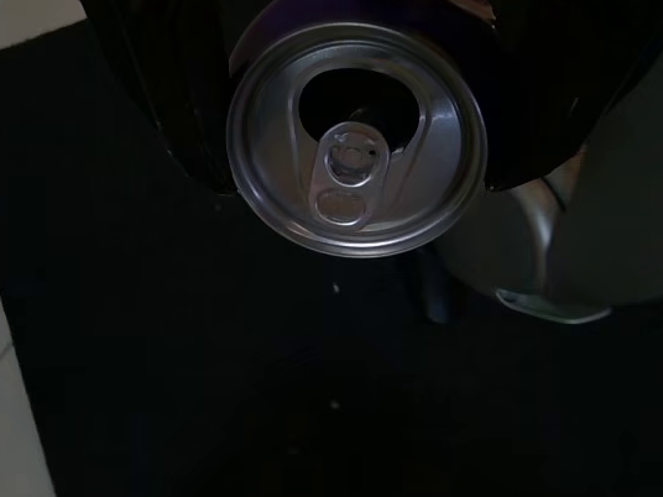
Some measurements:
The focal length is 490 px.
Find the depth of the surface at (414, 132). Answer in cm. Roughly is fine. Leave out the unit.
9
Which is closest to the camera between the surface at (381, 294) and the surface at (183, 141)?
surface at (183, 141)
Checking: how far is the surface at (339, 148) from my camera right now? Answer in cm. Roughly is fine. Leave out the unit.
8
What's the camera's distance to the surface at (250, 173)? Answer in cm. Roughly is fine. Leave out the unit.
9
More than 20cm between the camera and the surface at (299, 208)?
no
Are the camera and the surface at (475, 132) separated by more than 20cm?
no
